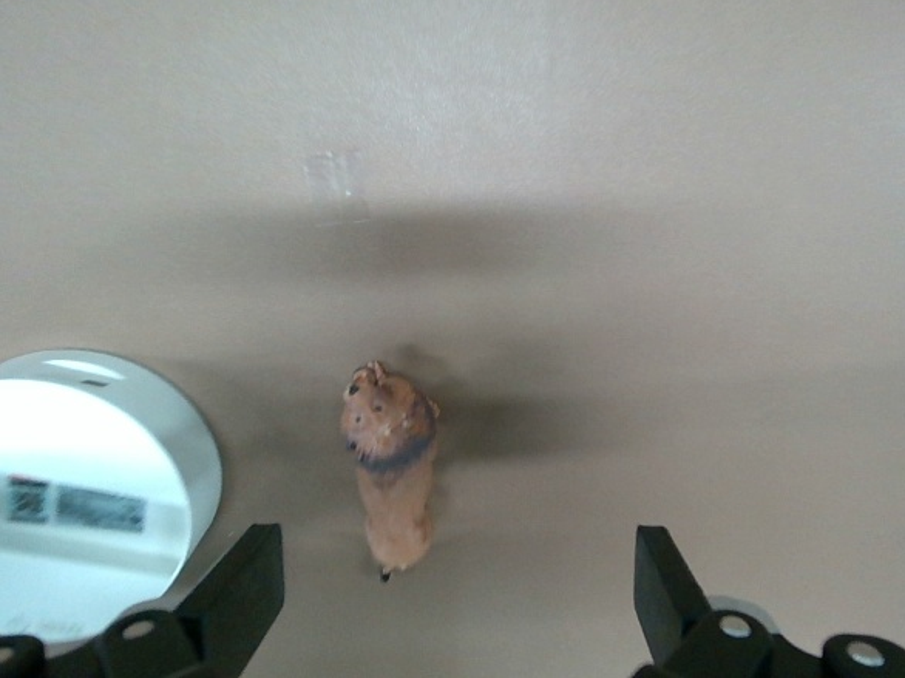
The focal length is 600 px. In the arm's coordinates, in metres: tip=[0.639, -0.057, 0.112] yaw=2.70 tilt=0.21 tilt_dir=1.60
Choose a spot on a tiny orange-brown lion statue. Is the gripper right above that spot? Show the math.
Tiny orange-brown lion statue: pixel (389, 465)
Spot straight below the gripper: (452, 381)
Error right in the picture ≈ -0.024 m
Error up in the picture ≈ -0.004 m
Picture right, in the arm's axes = (cos(yaw), sin(yaw)) = (cos(2.70), sin(2.70)) = (-0.904, 0.427)
Picture up, in the arm's axes = (-sin(yaw), cos(yaw)) = (-0.427, -0.904)
Move = error right × picture right + error up × picture up = -0.024 × (-0.904, 0.427) + (-0.004) × (-0.427, -0.904) = (0.023, -0.007) m
Goal = tip + move = (0.639, -0.057) + (0.023, -0.007) = (0.662, -0.064) m
Length of the move = √(0.023² + (-0.007)²) = 0.024 m
Lined up (within 0.02 m)? 0.024 ≥ 0.02, so no
